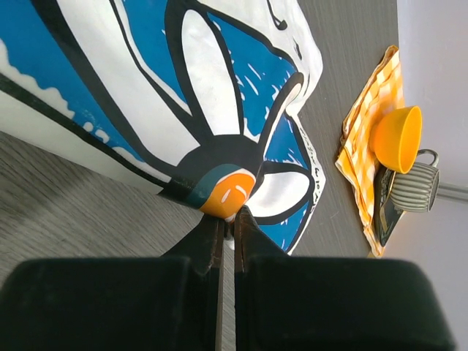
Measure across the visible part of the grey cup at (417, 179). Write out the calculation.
Actual size ≈ 8.3 cm
Opposite edges: (395, 173), (438, 186)
Apparent size = √((438 − 395)² + (186 − 173)²) = 45 px
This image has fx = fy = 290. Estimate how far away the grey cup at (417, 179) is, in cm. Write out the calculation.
Distance = focal length × actual size ÷ apparent size = 290 × 8.3 ÷ 45 = 53.5 cm
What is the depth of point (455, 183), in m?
0.69
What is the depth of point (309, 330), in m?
0.03
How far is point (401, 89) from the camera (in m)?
0.52
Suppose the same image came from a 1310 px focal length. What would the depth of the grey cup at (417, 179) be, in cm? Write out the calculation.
Distance = focal length × actual size ÷ apparent size = 1310 × 8.3 ÷ 45 = 241.6 cm
